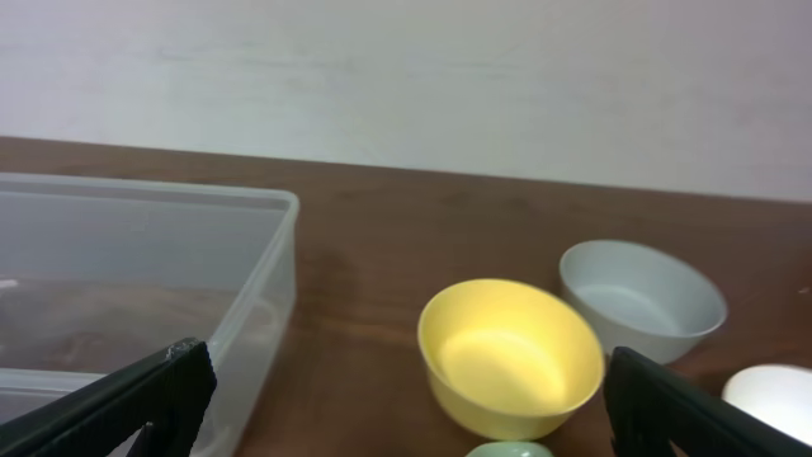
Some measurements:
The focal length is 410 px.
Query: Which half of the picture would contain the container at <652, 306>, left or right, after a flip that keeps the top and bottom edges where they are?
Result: Left.
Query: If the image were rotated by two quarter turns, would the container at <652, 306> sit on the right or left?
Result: Left.
